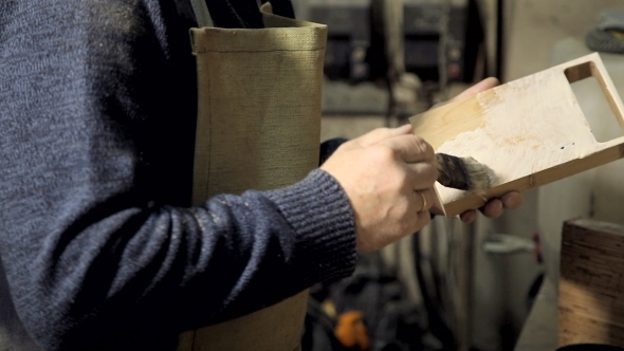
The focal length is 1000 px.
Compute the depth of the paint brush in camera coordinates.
985 mm
